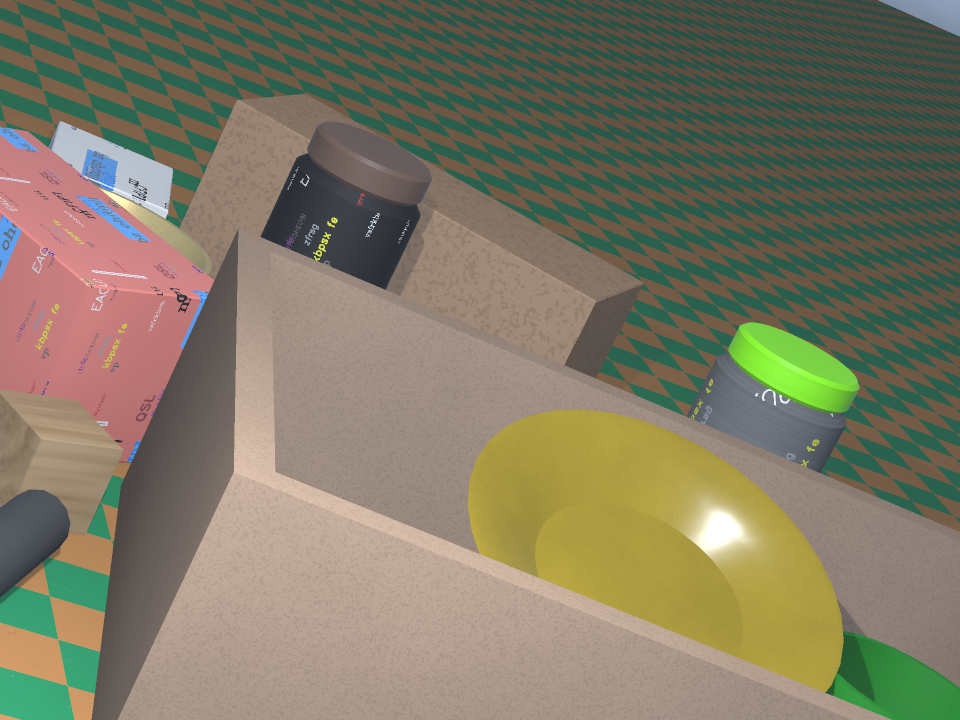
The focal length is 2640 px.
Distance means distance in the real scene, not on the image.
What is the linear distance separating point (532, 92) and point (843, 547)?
1.237m

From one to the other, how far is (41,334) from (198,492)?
0.215m

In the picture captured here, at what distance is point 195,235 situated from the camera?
1.369 m

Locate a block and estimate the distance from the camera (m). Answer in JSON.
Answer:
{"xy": [55, 453], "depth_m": 0.988}

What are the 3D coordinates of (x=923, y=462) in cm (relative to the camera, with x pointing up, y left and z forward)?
(-6.7, -28.8, 171.6)

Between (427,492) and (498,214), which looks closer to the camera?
(427,492)

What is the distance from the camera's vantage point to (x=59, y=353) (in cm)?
104.1

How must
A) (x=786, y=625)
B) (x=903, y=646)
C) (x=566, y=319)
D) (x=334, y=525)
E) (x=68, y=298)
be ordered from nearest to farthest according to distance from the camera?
(x=334, y=525)
(x=786, y=625)
(x=68, y=298)
(x=903, y=646)
(x=566, y=319)

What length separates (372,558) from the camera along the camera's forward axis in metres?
0.815

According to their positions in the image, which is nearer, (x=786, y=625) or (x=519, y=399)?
(x=786, y=625)

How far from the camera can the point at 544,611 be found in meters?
0.826

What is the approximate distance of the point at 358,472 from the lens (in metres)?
1.070

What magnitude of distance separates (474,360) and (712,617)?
16.7cm

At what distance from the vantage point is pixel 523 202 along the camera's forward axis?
1885mm

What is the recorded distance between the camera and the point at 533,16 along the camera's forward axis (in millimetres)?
2679

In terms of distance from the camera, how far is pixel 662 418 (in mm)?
1073

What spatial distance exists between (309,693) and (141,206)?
0.550 metres

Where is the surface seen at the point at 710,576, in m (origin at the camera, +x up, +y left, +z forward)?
(-0.079, -0.084, 0.964)
